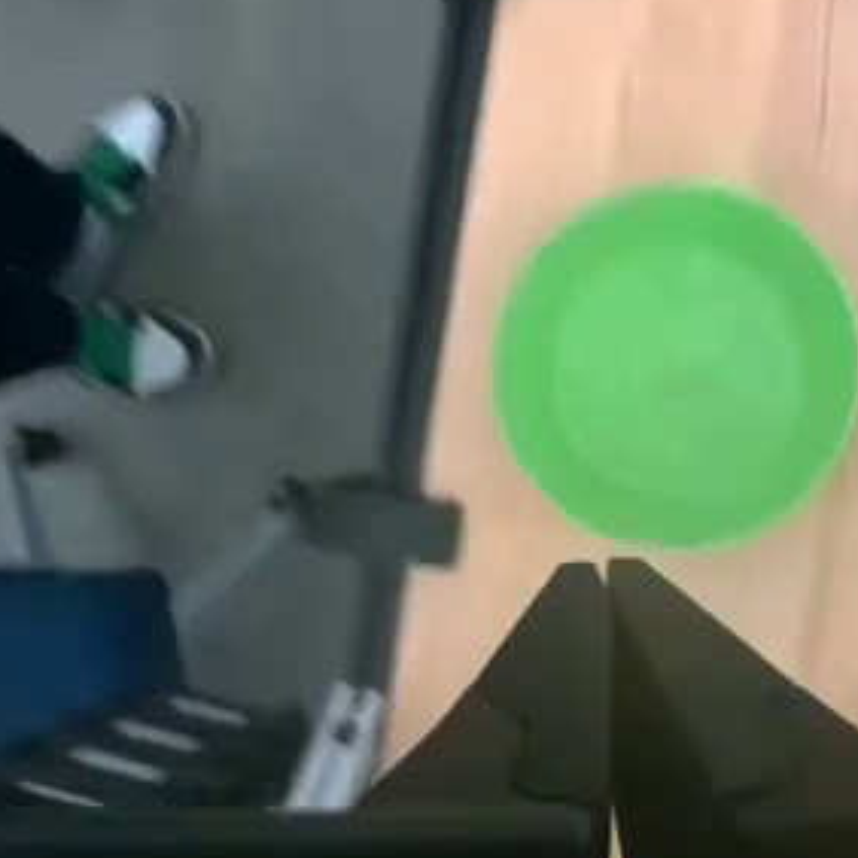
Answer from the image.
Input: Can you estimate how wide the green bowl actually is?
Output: 12.0 centimetres.
